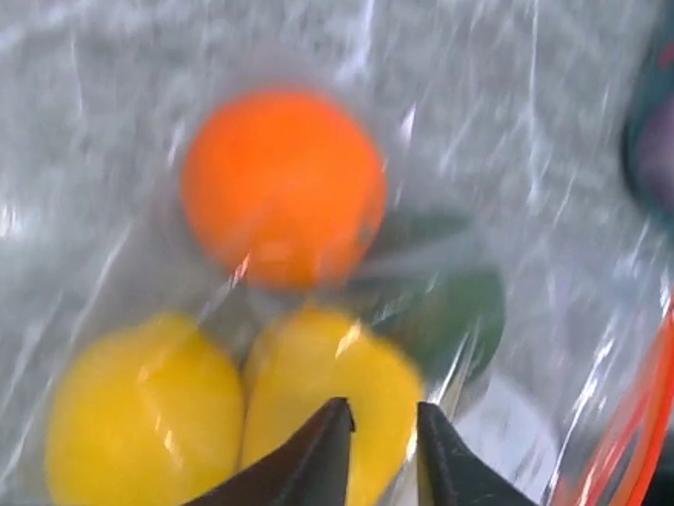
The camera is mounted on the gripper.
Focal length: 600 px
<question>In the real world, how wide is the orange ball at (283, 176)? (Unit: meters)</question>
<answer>I'd estimate 0.073m.</answer>
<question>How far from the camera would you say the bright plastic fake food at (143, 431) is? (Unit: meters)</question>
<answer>The bright plastic fake food at (143, 431) sits about 0.186m away.</answer>
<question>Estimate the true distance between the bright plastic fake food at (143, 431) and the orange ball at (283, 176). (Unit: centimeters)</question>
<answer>roughly 9.4cm</answer>
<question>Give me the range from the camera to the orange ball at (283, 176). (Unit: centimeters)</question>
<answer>20.2cm.</answer>
